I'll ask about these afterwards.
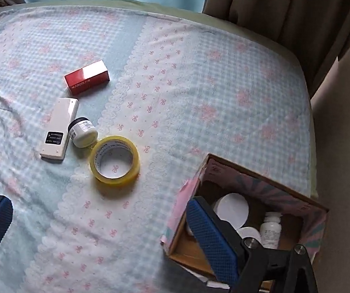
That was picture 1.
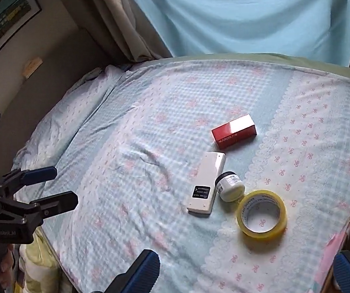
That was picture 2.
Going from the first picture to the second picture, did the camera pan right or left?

Left.

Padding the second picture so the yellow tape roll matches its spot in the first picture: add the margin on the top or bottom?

Bottom.

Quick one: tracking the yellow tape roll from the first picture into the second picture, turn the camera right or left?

Right.

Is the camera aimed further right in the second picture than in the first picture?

No.

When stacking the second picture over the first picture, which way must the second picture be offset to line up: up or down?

Up.

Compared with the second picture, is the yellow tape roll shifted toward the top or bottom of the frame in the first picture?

Top.

